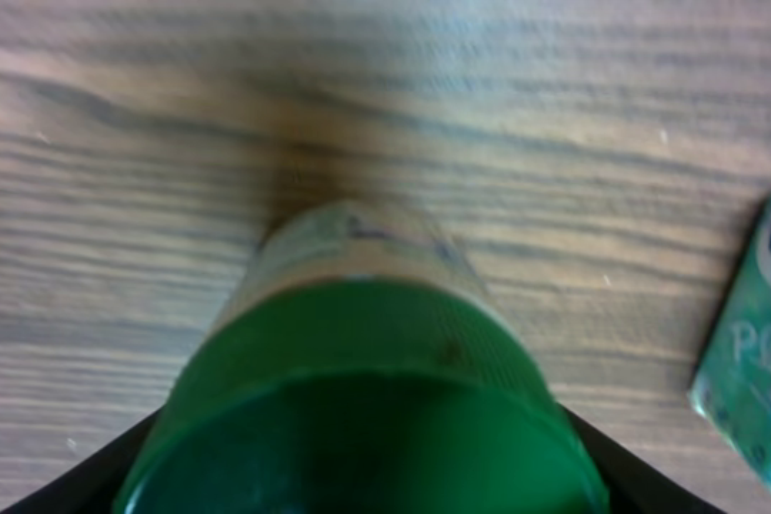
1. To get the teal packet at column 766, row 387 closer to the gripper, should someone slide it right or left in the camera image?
left
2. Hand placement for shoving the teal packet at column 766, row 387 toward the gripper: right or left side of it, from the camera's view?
right
